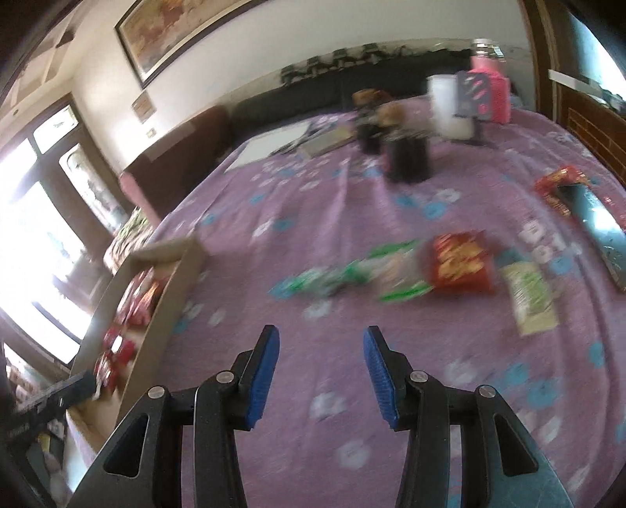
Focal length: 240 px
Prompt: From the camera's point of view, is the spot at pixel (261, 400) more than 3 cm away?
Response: Yes

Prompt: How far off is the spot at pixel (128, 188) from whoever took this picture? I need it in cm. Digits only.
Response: 103.2

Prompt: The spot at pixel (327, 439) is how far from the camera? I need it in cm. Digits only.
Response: 12.7

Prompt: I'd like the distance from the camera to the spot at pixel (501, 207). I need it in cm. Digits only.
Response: 19.3

